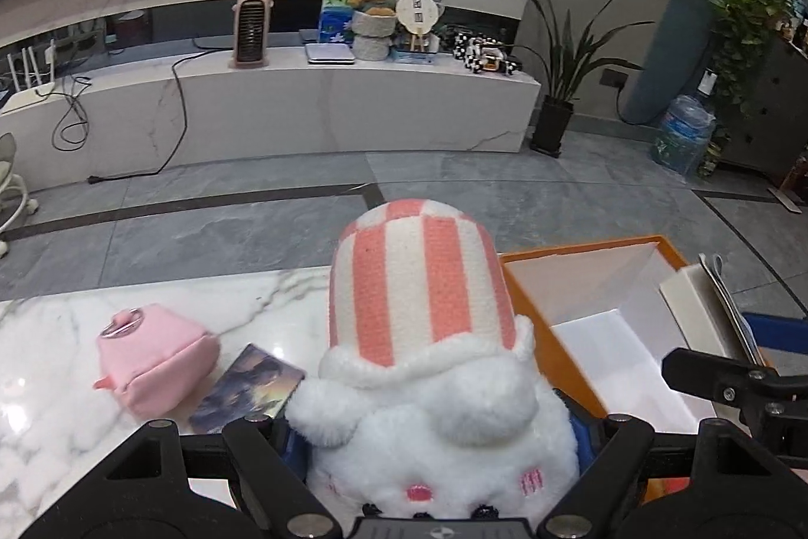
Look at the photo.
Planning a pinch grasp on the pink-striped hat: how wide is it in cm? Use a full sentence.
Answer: The breadth of the pink-striped hat is about 4.6 centimeters.
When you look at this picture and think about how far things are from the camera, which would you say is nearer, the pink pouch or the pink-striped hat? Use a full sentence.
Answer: Looking at the pink pouch and the pink-striped hat, what sits nearer the lens is the pink-striped hat.
